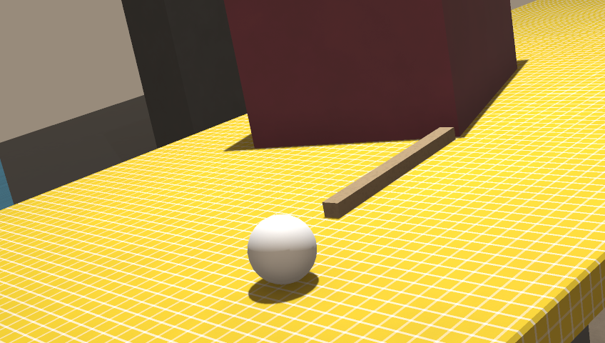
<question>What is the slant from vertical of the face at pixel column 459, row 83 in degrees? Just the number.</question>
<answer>0</answer>
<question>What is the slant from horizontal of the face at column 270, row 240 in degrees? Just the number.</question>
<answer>51</answer>
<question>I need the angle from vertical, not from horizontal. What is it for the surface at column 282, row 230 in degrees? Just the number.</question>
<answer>52</answer>
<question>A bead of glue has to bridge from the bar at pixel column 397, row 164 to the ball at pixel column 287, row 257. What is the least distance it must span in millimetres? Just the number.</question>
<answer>77</answer>
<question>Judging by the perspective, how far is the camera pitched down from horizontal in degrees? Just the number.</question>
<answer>16</answer>
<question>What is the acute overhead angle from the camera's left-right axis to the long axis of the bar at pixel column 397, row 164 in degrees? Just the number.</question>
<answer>53</answer>
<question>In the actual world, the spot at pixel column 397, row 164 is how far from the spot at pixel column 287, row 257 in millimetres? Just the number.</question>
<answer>192</answer>
